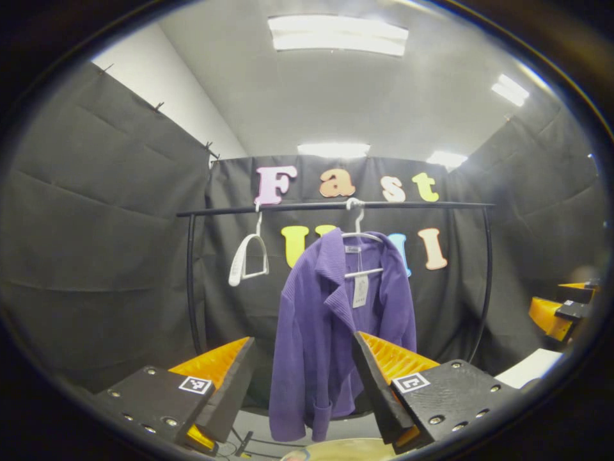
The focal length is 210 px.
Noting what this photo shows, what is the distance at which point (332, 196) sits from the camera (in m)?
1.32

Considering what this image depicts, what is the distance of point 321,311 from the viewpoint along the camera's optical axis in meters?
0.34

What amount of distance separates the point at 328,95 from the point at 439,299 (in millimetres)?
2611

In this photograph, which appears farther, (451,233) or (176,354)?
(451,233)

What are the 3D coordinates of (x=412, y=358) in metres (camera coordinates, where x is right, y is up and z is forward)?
(0.065, -0.086, 0.086)

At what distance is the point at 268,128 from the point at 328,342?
10.315ft

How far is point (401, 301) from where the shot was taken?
47.4 cm

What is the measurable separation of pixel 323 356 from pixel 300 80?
2.65 metres

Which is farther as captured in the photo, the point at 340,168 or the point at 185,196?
the point at 340,168

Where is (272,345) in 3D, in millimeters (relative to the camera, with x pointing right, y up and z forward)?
(-180, -700, 927)

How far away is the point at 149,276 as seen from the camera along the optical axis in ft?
2.42

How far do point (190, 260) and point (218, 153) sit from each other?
1414 millimetres

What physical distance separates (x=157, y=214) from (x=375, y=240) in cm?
102.1

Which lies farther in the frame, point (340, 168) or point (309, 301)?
point (340, 168)

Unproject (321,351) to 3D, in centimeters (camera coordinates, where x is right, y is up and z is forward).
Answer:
(3.1, -26.2, 32.6)

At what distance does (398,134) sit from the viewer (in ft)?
8.42

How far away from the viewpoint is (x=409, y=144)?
273.7 cm

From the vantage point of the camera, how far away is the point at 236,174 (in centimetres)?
137.6

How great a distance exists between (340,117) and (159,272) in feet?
9.37

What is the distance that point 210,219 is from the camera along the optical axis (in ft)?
3.95

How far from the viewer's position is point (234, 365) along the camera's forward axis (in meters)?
0.09

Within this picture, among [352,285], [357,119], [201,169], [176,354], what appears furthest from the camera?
[357,119]

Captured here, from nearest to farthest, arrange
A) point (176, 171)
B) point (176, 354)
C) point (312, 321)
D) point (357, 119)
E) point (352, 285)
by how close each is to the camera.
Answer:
1. point (312, 321)
2. point (352, 285)
3. point (176, 354)
4. point (176, 171)
5. point (357, 119)
